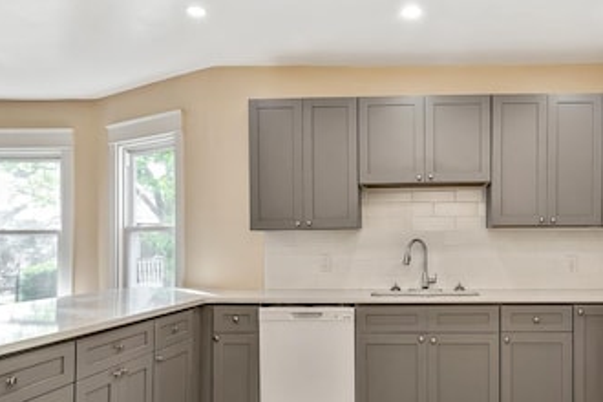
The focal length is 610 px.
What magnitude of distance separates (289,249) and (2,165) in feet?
8.90

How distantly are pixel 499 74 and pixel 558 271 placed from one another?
149 cm

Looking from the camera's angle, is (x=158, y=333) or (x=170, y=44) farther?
(x=170, y=44)

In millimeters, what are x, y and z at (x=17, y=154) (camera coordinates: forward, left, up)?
(5448, 2342, 361)

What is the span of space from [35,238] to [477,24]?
392 cm

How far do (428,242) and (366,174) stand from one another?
2.24 feet

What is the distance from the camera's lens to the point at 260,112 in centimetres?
427

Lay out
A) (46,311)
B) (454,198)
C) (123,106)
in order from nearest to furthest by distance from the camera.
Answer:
(46,311) < (454,198) < (123,106)

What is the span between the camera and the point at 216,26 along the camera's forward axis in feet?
12.7

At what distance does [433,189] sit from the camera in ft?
14.0

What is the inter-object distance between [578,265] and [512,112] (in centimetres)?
120

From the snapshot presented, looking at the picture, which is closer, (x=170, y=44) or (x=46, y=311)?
(x=46, y=311)

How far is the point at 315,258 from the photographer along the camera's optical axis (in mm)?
4411

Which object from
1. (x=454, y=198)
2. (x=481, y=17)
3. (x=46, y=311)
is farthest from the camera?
(x=454, y=198)

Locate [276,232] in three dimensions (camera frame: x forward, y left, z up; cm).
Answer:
(445, 17, -24)

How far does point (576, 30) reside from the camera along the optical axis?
12.2 ft

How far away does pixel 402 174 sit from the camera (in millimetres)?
4078

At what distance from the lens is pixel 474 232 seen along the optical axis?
13.9 ft

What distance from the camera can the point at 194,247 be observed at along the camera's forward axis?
15.2 ft

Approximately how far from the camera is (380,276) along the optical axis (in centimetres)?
431

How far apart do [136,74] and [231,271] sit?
162 centimetres

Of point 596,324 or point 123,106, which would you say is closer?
point 596,324

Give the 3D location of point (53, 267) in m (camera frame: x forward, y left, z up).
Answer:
(5.30, 2.04, -0.58)
